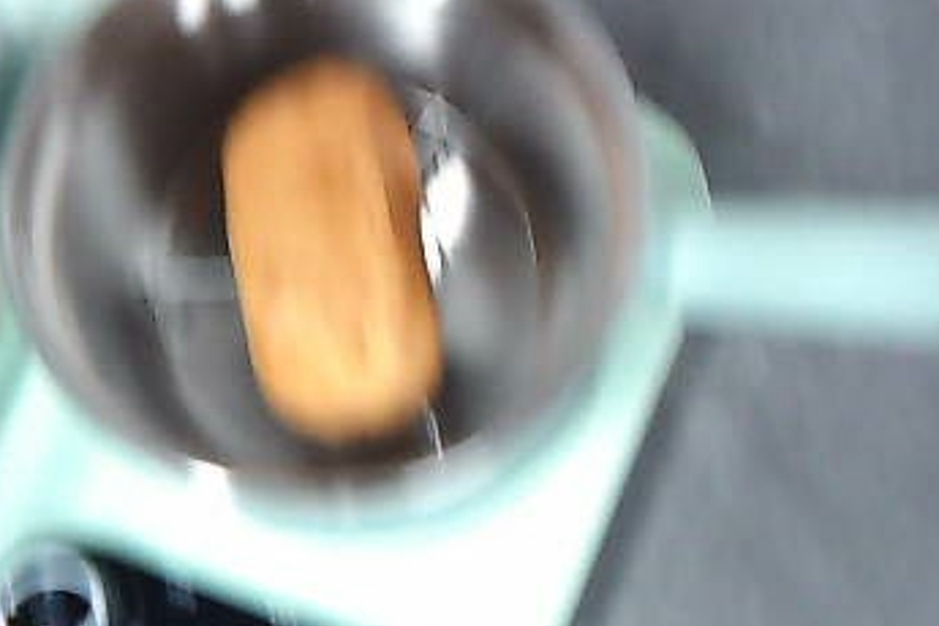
1. Actual length of the orange-brown potato near (330, 249), please. (Unit: m)
0.097m
2. What is the depth value of the orange-brown potato near (330, 249)? (Unit: m)
0.290m
3. Can you estimate how wide the orange-brown potato near (330, 249) actually is? (Unit: m)
0.045m
4. Compute the norm of the vector from the orange-brown potato near (330, 249) to the small mint-green steamer near (445, 619). (Unit: m)
0.121m
